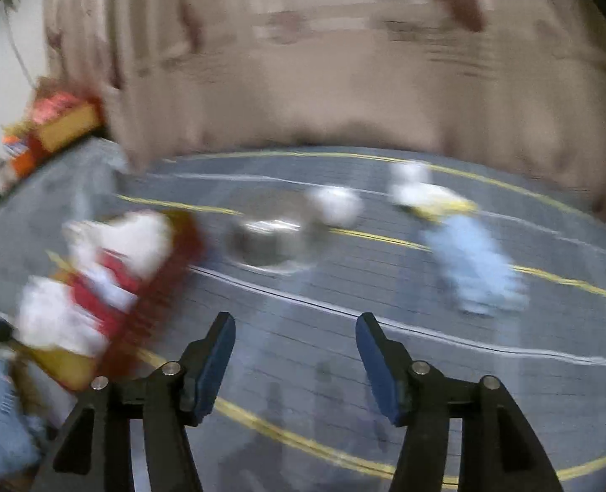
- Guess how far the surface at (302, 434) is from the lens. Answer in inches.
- The distance between the lens and the surface at (302, 434) is 5.1in.
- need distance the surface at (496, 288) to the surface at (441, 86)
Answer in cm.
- Taking depth into account, the surface at (496, 288) and the surface at (441, 86) are 35.8cm apart.
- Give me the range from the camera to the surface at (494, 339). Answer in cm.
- The distance between the lens and the surface at (494, 339) is 16.0cm.
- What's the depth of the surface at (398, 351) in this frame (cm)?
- The surface at (398, 351) appears at a camera distance of 8.3cm.
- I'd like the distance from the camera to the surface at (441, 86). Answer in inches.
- From the viewpoint of this photo, the surface at (441, 86) is 13.1in away.
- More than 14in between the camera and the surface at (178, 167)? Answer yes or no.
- yes
